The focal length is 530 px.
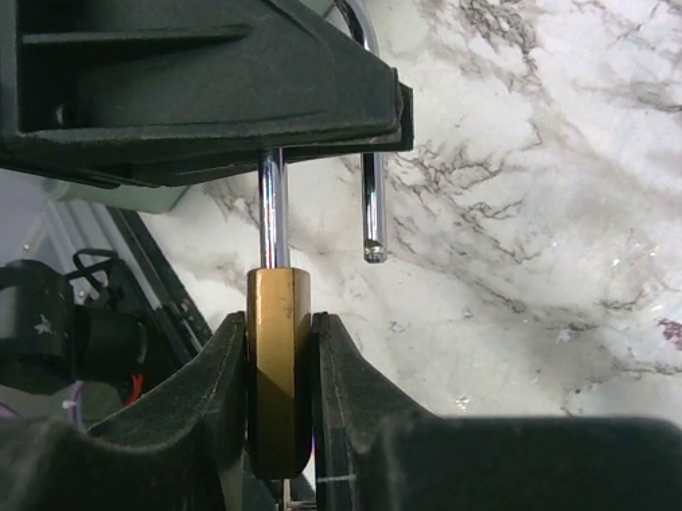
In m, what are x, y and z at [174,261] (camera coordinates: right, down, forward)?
(-0.151, 0.005, 0.468)

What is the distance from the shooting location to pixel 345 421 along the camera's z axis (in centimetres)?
7.4

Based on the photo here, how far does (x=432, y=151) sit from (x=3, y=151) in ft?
0.888

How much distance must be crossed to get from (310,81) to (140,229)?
17.52 inches

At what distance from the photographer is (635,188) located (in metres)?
0.272

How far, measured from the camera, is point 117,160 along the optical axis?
4.73 inches

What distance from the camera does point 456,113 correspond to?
33.9 cm

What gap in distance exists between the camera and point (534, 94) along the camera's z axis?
313 millimetres

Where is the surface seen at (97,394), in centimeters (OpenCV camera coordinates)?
(-23.1, 13.2, 48.5)

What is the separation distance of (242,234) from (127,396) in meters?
0.179

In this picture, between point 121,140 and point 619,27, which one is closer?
point 121,140

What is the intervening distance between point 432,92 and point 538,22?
74 mm

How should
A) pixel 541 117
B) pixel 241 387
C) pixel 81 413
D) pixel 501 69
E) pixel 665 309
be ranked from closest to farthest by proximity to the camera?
pixel 241 387 < pixel 665 309 < pixel 541 117 < pixel 501 69 < pixel 81 413

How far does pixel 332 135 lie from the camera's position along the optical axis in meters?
0.110

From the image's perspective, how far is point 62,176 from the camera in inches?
5.53

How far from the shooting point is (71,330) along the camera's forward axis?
0.392m

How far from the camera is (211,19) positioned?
0.112 metres

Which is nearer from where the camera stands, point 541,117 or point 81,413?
point 541,117

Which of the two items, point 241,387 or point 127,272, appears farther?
point 127,272

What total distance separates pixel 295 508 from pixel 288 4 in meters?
0.110

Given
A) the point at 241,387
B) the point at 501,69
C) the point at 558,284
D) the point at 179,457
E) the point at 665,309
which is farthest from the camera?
the point at 501,69

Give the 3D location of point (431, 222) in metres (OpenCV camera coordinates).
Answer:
(0.056, -0.020, 0.332)

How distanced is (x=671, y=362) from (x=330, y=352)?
8.15 inches
